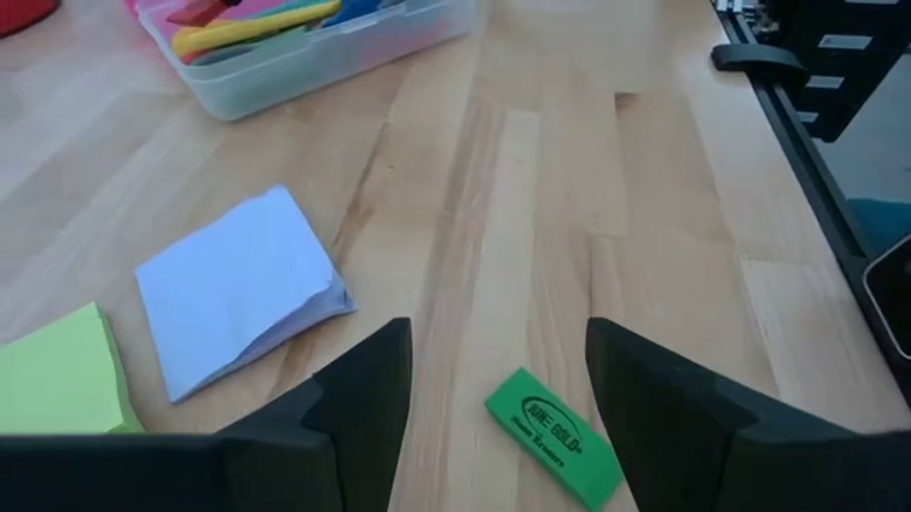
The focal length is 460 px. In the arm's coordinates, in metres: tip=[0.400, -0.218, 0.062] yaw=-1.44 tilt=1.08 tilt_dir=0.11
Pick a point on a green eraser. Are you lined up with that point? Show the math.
Green eraser: pixel (554, 435)
Spot straight below the gripper: (483, 440)
Offset right in the image ≈ 0.024 m
Offset up in the image ≈ 0.000 m
Image right, in the arm's axes = (cos(yaw), sin(yaw)) = (cos(-1.44), sin(-1.44)) = (0.130, -0.991)
Image up, in the arm's axes = (-sin(yaw), cos(yaw)) = (0.991, 0.130)
Move = offset right * image right + offset up * image up = 0.024 * (0.130, -0.991) + 0.000 * (0.991, 0.130) = (0.003, -0.024) m
Goal = tip + move = (0.400, -0.218) + (0.003, -0.024) = (0.403, -0.242) m
Distance to move = sqrt(0.003^2 + (-0.024)^2) = 0.024 m
Lined up (within 0.02 m)? 0.024 >= 0.02, so no
